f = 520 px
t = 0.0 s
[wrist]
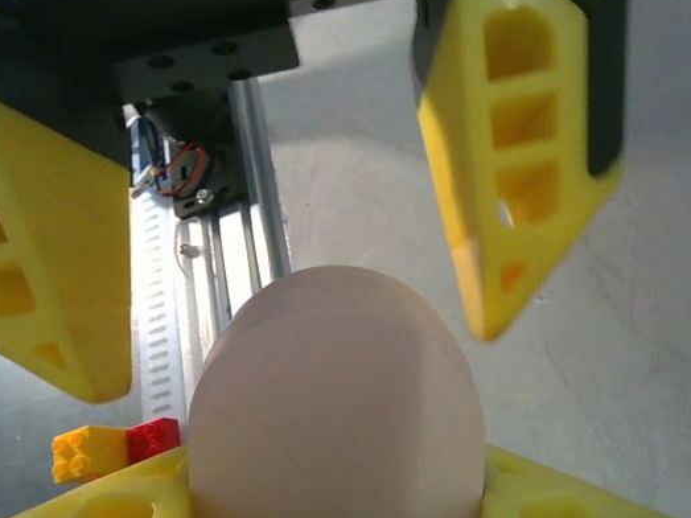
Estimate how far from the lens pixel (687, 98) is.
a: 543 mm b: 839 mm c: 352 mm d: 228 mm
c
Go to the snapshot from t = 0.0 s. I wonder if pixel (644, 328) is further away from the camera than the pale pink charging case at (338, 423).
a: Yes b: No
a
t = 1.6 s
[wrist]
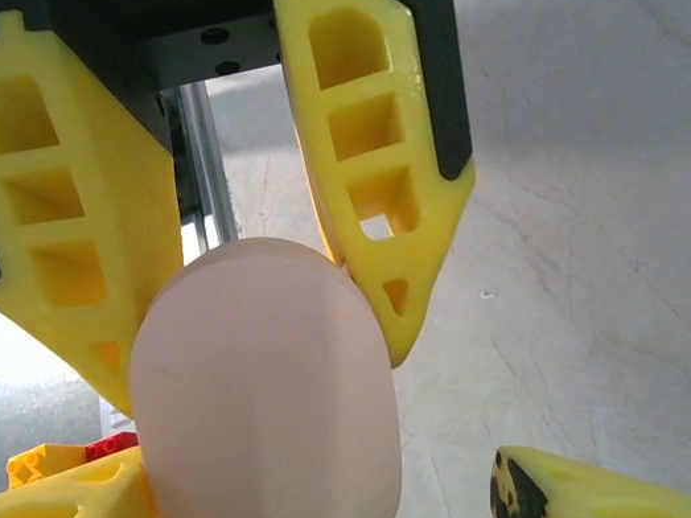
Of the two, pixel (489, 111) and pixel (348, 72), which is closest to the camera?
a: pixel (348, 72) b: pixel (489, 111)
a
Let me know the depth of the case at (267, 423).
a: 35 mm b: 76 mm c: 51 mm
b
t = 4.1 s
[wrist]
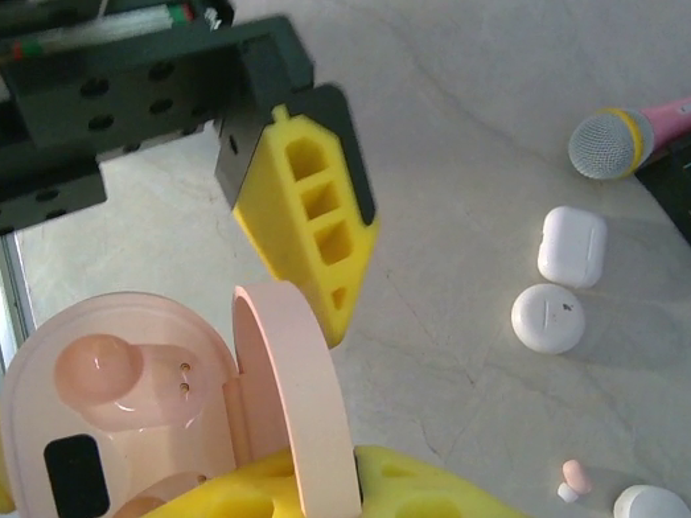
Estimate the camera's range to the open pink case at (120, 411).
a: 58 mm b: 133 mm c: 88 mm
c
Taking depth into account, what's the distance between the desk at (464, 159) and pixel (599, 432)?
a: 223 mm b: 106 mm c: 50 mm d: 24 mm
a
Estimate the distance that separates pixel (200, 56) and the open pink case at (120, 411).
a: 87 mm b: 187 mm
a
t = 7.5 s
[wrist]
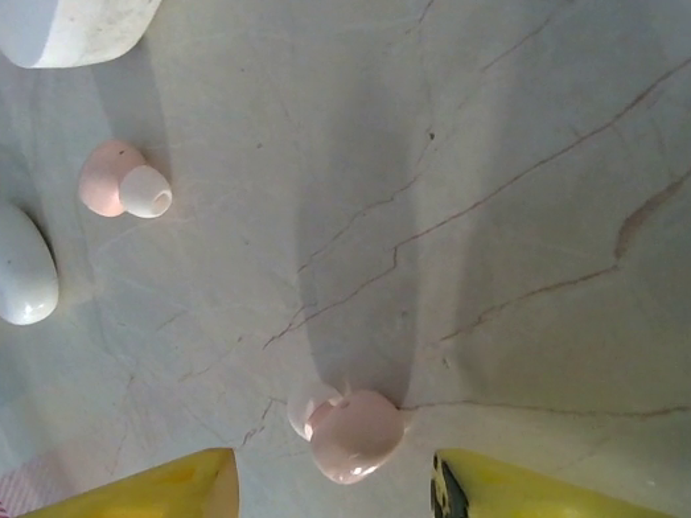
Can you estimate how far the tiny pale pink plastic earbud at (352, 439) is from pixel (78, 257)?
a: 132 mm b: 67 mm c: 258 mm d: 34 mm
a
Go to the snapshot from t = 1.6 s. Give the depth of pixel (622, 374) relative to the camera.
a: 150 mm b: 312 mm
b
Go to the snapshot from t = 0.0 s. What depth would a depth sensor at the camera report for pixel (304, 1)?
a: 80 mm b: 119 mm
b
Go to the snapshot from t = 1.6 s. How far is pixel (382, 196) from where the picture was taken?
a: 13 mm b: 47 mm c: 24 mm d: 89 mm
d
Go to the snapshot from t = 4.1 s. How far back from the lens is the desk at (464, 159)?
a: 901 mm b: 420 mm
b
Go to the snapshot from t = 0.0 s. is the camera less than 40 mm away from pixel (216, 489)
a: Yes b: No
b
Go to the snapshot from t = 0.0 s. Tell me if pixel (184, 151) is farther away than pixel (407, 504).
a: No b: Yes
b
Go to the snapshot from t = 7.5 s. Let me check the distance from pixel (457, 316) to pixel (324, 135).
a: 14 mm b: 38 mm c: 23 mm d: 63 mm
b
